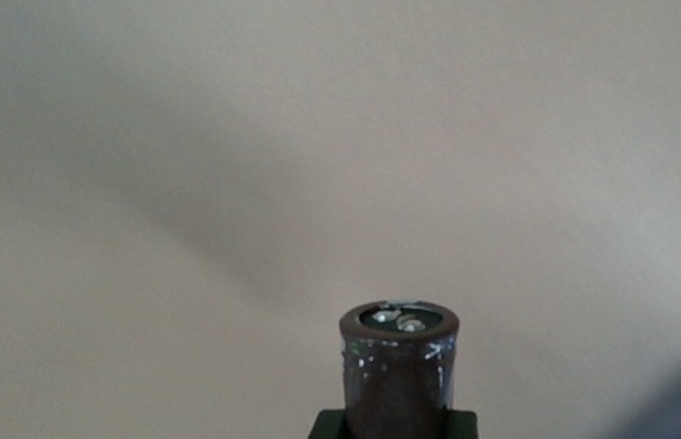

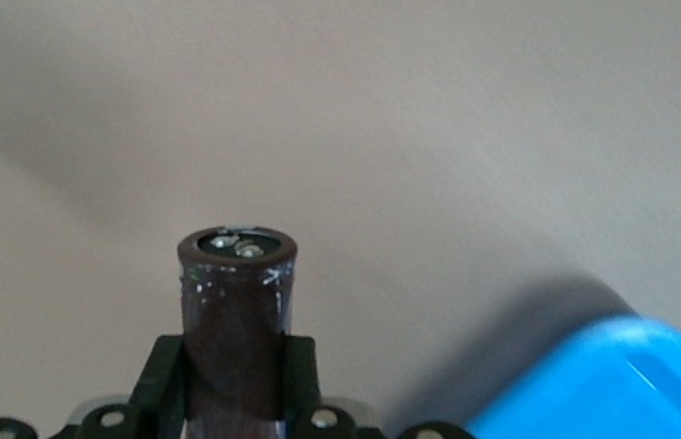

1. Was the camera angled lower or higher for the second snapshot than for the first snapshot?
lower
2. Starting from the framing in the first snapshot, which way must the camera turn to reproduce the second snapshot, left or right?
right
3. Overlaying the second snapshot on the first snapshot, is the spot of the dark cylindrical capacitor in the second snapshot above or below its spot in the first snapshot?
above
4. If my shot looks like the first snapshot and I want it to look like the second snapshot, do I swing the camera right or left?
right
